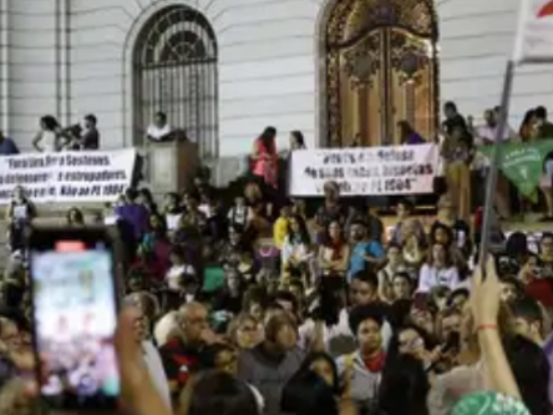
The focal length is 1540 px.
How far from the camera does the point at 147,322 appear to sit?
10.3 m

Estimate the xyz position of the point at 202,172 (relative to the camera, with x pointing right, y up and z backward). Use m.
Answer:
(-1.21, 0.57, -25.05)

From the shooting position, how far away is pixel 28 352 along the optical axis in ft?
22.9

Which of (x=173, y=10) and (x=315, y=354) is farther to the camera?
(x=173, y=10)

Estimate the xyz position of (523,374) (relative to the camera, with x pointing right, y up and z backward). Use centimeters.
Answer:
(83, -56, -519)

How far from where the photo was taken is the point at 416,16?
2596 cm

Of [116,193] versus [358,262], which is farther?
[116,193]

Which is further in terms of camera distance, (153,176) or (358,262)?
(153,176)

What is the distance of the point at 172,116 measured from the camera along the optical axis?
29.0m

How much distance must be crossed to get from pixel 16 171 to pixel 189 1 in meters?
5.27

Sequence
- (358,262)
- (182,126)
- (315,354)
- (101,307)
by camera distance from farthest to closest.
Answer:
1. (182,126)
2. (358,262)
3. (315,354)
4. (101,307)

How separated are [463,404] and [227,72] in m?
24.8

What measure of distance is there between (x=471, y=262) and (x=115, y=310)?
1604 centimetres

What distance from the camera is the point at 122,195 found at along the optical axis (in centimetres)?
2385

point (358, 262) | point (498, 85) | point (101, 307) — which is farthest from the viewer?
point (498, 85)

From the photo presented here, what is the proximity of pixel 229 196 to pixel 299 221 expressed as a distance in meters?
2.87

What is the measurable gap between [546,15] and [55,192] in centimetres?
1960

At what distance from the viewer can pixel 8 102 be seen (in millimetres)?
30250

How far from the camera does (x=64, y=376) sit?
185 cm

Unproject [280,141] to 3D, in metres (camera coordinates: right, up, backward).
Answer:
(0.08, 1.15, -26.82)

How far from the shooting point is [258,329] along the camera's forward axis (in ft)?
33.8

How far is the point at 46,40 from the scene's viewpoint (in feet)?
99.4

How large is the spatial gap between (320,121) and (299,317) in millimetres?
13571
